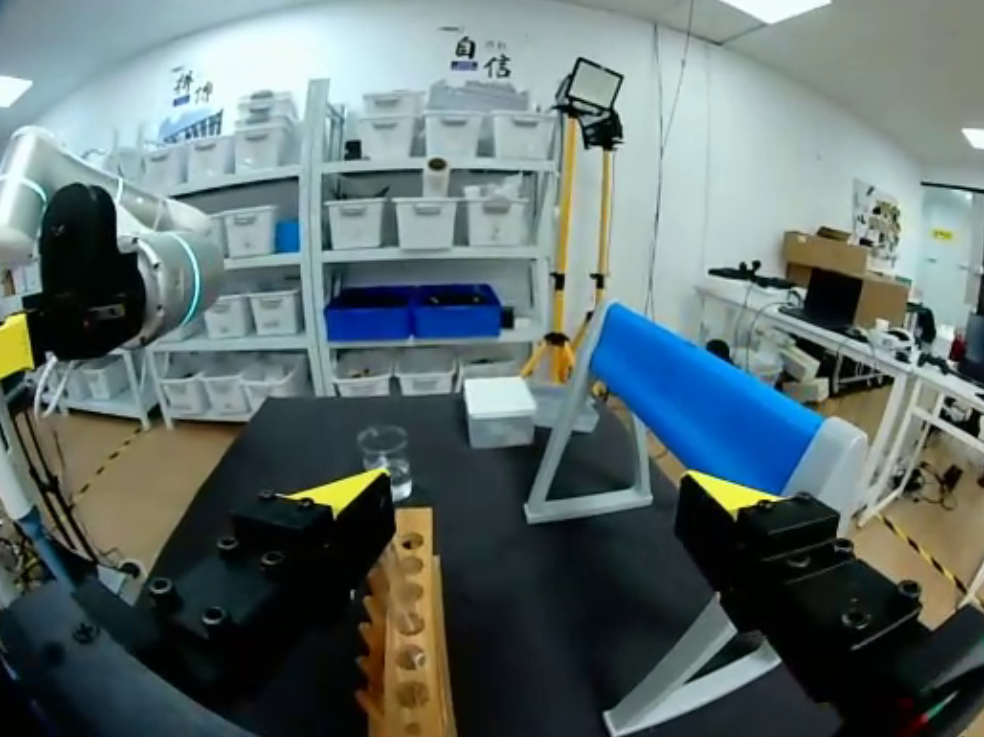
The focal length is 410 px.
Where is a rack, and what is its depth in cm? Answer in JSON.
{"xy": [410, 653], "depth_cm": 19.6}
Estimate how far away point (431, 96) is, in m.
2.006
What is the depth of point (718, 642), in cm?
15.3
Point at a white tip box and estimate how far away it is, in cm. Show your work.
Position in the image: (498, 408)
Edges: (466, 414), (537, 411)
Apparent size = sqrt((537 - 466)^2 + (414 - 411)^2) = 71 px
Physical size: about 10.8 cm
Depth = focal length * physical size / apparent size = 410 * 10.8 / 71 = 62.4 cm
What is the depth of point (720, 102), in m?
2.434
